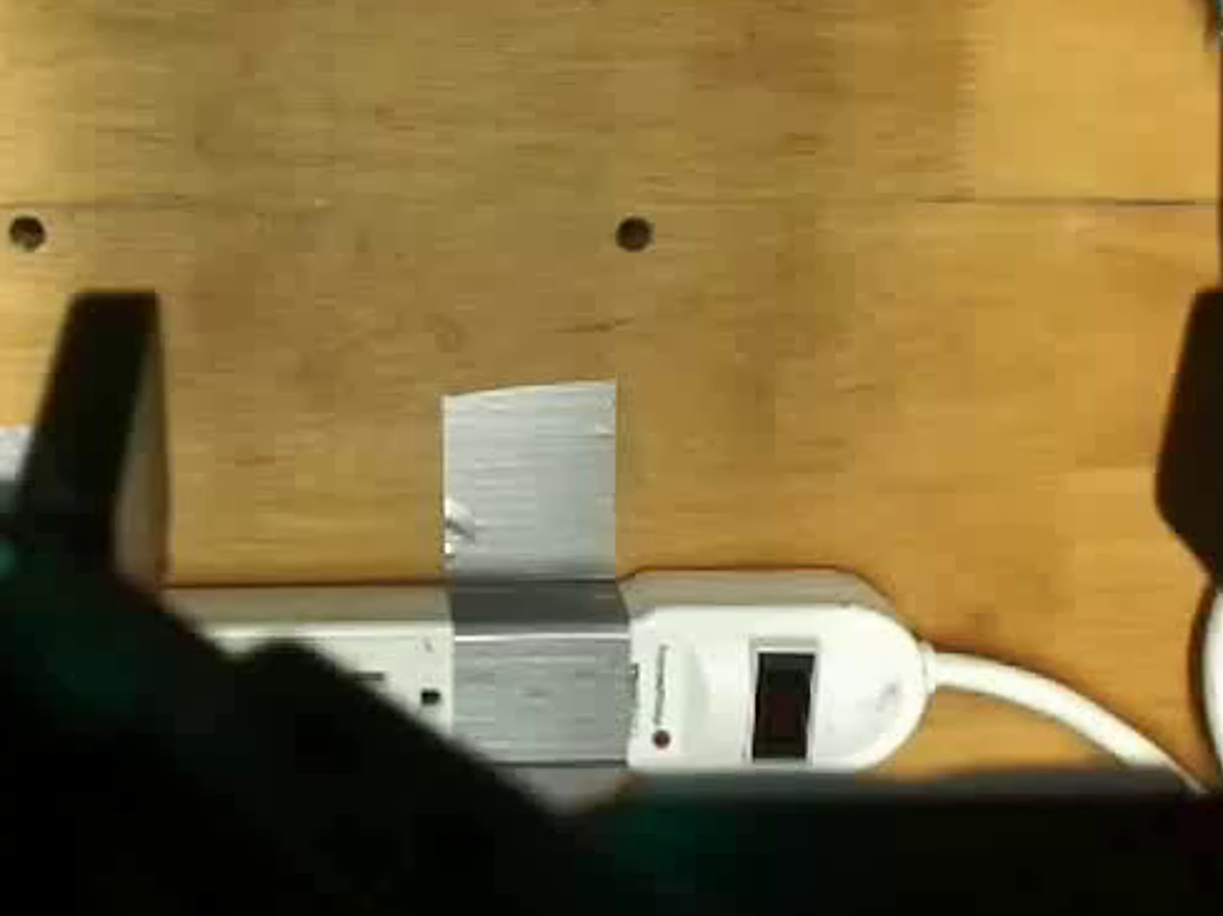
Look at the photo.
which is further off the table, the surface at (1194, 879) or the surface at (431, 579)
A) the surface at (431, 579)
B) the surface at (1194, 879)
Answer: B
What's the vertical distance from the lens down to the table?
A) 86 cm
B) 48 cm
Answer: B
